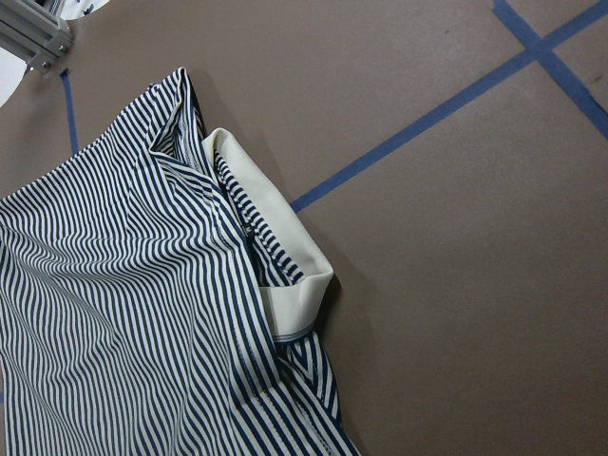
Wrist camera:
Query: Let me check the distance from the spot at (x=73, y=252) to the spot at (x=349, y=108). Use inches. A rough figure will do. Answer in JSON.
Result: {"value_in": 11}
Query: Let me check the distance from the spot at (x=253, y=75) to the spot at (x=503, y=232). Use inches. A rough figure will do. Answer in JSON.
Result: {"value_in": 10}
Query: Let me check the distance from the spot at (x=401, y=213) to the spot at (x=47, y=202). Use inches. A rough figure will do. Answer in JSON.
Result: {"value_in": 15}
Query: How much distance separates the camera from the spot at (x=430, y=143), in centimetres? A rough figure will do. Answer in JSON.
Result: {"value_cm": 28}
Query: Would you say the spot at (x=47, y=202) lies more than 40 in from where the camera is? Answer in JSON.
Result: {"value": false}
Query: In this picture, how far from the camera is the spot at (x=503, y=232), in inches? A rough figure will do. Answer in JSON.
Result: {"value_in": 10}
